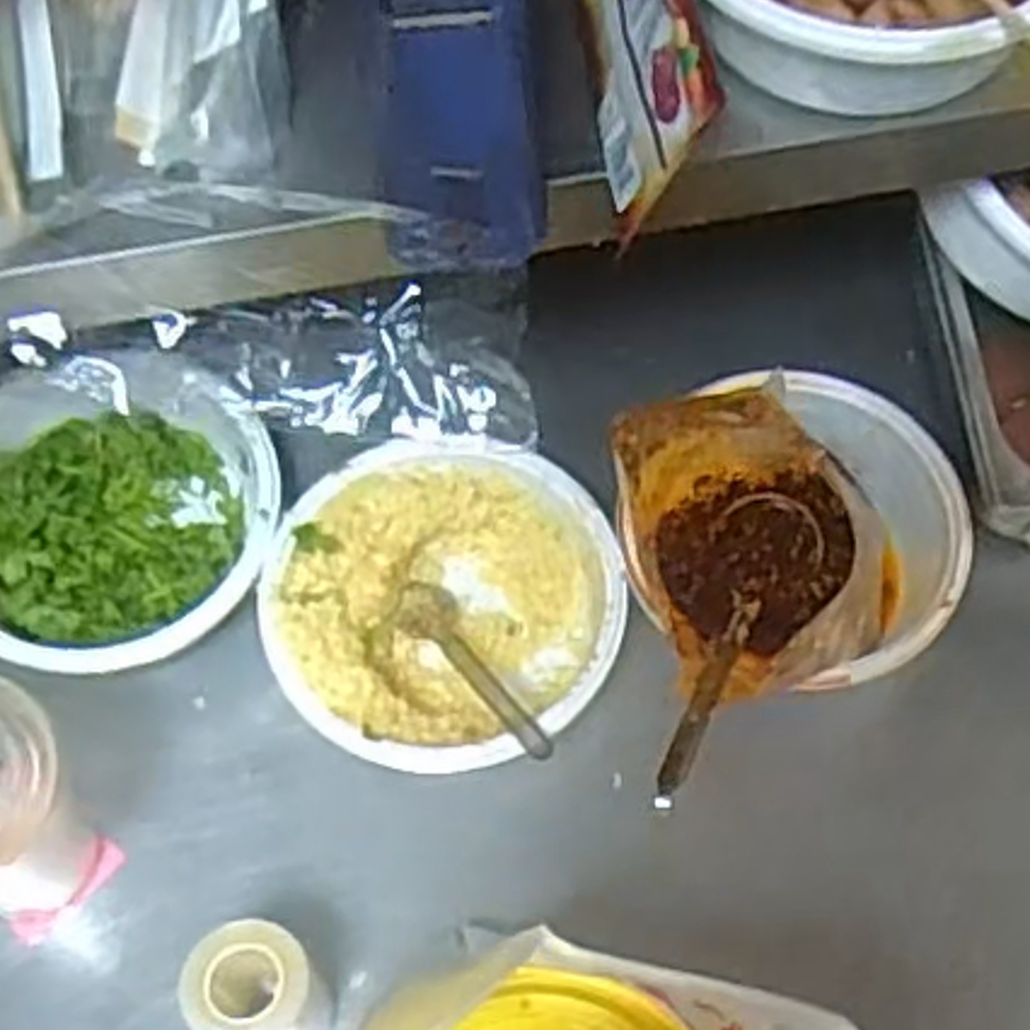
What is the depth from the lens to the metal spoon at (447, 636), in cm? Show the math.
Opposite edges: (402, 588), (552, 745)
Actual size across the line of sight ≈ 10.3 cm
Apparent size = √((552 − 402)² + (745 − 588)²) = 217 px
Focal length ≈ 1400 px
Depth = focal length × actual size / apparent size = 1400 × 10.3 / 217 = 66.5 cm
